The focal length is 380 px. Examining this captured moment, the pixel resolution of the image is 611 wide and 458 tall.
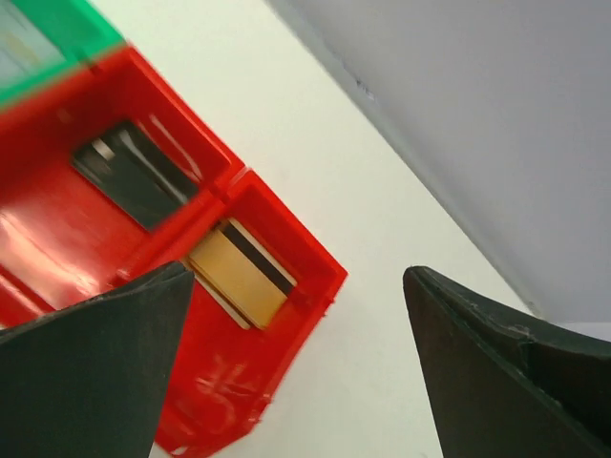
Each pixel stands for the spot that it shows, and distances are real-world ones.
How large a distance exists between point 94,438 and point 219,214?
0.19 metres

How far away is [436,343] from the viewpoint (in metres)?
0.11

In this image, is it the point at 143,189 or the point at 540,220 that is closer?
the point at 143,189

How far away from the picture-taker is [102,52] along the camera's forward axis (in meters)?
0.25

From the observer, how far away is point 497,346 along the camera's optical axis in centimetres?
8.0

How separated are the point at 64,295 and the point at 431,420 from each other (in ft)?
1.28

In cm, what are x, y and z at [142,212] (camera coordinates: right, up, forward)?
(-13.1, 1.1, 30.4)

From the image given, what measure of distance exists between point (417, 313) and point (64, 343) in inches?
4.23

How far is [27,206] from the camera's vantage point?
0.27 meters

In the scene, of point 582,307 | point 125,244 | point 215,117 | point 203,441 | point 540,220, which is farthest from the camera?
point 582,307

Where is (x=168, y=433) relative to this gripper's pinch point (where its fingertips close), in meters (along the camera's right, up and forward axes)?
(-0.089, -0.122, 0.102)

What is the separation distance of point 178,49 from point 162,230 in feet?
0.72

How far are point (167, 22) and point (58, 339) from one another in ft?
1.25

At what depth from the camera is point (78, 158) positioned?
28.9 cm

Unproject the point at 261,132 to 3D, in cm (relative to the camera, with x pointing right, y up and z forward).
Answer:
(-4.4, 9.9, 39.6)

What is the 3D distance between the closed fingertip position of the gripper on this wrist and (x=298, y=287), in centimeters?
19.6

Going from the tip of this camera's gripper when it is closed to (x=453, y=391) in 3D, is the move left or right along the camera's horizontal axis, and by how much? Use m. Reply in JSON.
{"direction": "right", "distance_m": 0.044}

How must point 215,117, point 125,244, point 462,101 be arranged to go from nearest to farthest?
1. point 125,244
2. point 215,117
3. point 462,101

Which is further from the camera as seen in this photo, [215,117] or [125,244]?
[215,117]

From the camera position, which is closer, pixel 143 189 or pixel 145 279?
pixel 145 279

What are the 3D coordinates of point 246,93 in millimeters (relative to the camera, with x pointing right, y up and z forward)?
(-60, 142, 399)

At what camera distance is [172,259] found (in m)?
0.24

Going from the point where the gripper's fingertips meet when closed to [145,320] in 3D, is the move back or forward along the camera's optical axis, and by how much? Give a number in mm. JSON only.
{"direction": "back", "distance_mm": 42}

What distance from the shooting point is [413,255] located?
0.47 m

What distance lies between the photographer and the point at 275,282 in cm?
34.1

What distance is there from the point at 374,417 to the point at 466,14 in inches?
16.47

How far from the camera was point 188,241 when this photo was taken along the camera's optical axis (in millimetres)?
249
